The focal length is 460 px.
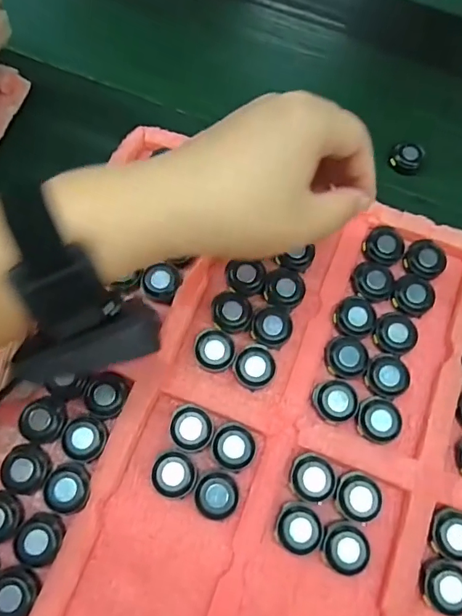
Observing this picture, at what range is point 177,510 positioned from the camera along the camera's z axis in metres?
0.30

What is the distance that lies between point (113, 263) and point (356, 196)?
0.434 ft

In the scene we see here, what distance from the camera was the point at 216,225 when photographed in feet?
0.68

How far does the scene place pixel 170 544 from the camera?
298 millimetres

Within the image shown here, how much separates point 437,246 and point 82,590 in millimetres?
338

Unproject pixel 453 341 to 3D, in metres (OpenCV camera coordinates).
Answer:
(0.159, 0.024, 0.333)

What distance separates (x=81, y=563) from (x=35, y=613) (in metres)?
0.04

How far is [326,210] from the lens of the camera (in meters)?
0.23

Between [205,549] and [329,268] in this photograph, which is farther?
[329,268]

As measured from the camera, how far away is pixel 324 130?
8.21 inches

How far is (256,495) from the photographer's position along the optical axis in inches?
11.98

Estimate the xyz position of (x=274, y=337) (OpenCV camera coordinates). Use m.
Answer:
(0.031, 0.021, 0.331)

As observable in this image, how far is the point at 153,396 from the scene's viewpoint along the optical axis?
319 millimetres

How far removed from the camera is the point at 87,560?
0.956 feet

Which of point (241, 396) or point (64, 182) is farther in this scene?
point (241, 396)

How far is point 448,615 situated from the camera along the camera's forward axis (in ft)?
0.91

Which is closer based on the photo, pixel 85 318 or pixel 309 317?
pixel 85 318

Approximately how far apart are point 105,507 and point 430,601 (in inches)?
8.28

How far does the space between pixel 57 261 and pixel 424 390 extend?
264mm

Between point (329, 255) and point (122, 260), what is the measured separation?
0.21 m

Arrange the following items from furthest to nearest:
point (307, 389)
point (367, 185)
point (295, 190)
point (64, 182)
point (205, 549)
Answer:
point (307, 389) → point (205, 549) → point (367, 185) → point (295, 190) → point (64, 182)

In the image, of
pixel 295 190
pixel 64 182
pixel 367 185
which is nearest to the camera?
pixel 64 182

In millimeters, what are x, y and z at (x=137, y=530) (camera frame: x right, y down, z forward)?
(-61, 144, 300)
